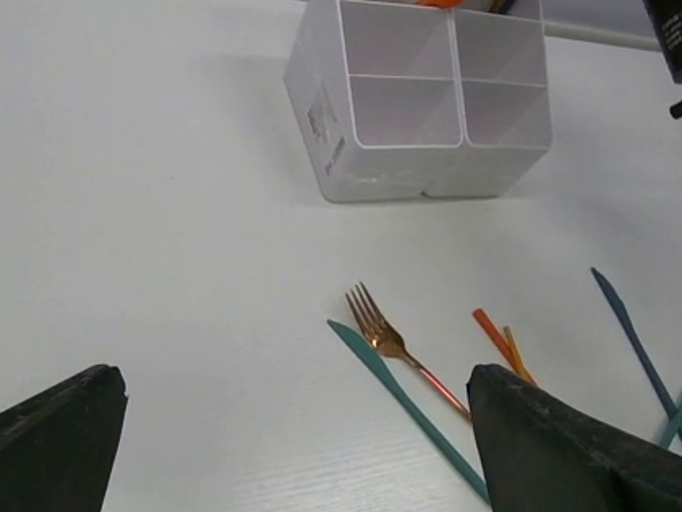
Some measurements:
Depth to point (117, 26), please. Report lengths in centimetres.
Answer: 52.7 cm, roughly.
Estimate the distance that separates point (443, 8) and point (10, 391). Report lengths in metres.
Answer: approx 0.404 m
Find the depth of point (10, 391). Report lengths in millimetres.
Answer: About 352 mm.
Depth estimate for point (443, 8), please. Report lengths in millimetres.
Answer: Roughly 499 mm from the viewpoint.
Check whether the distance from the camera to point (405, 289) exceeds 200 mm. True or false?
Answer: true
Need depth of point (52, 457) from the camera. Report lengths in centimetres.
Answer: I'd estimate 10.6 cm.
